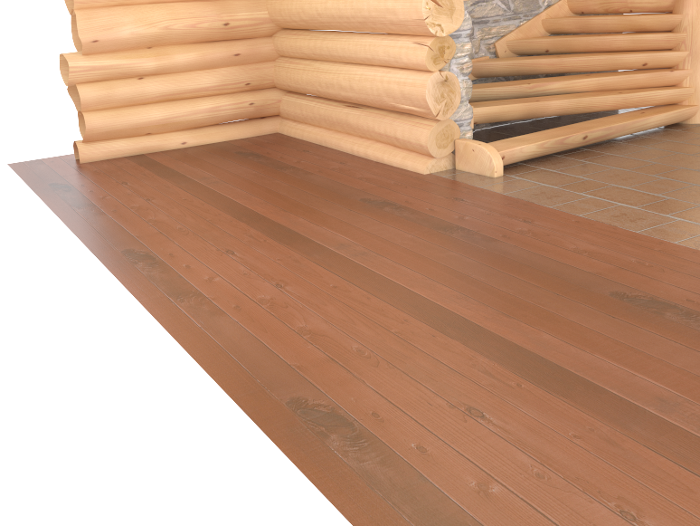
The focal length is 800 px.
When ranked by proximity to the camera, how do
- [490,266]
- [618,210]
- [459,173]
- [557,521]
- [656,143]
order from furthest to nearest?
[656,143], [459,173], [618,210], [490,266], [557,521]

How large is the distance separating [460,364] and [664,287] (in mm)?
1429

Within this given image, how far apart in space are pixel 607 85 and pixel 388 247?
166 inches

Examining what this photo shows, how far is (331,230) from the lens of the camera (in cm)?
576

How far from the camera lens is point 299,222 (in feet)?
19.7

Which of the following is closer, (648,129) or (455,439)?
(455,439)

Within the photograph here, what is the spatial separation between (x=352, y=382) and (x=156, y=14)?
630 centimetres

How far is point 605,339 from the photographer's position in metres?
3.79

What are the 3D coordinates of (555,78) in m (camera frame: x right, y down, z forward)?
(2.15, -1.93, 8.41)

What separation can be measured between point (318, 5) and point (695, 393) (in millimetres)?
5952

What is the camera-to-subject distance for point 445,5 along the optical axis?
22.2 ft

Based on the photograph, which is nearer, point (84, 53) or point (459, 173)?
point (459, 173)

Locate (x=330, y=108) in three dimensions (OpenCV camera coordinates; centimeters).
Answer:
(-21, -165, 861)

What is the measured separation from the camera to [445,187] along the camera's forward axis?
6.69 meters

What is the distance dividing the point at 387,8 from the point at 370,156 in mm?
1441

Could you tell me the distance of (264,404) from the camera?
3.43 meters

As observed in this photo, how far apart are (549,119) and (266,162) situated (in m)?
3.47

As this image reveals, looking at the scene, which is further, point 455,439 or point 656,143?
point 656,143

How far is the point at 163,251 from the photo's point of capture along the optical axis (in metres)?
5.57

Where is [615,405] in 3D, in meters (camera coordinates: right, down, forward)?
(1.08, 0.58, 3.23)

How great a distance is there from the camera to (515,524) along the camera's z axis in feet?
8.43

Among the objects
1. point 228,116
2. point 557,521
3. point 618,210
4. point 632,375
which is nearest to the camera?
point 557,521

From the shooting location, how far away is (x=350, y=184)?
702cm
